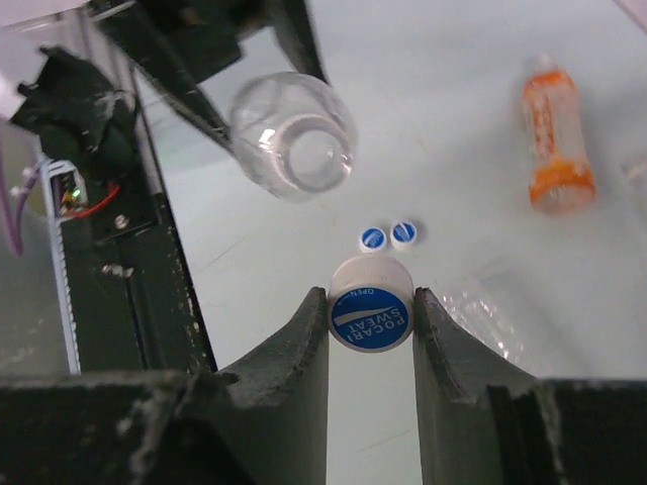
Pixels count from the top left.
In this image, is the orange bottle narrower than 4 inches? yes
